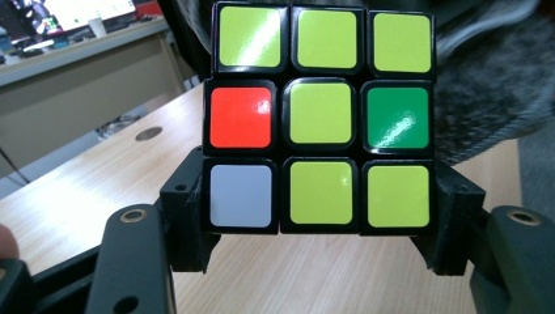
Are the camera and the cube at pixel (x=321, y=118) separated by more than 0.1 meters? no
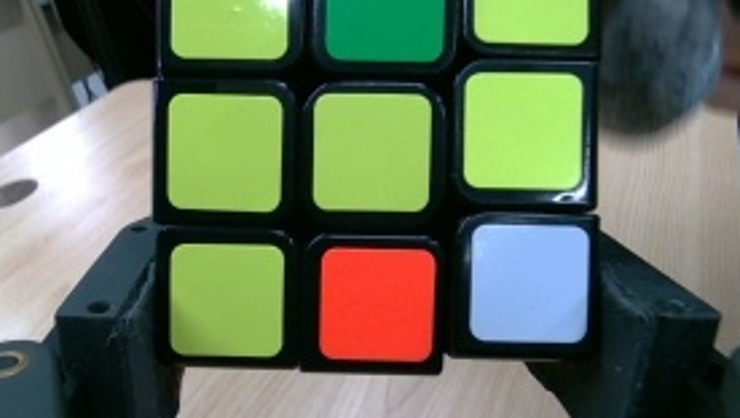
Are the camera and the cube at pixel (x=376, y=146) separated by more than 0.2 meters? no
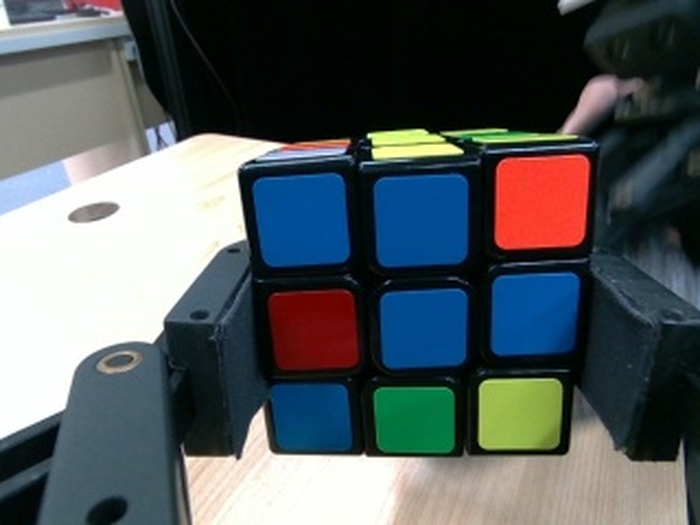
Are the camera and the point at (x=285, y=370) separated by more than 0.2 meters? no
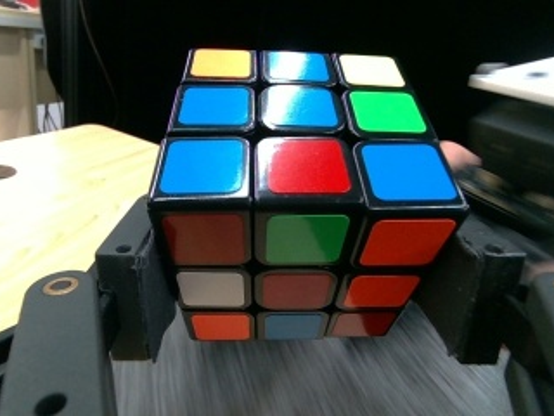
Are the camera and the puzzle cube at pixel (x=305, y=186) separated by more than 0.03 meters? yes
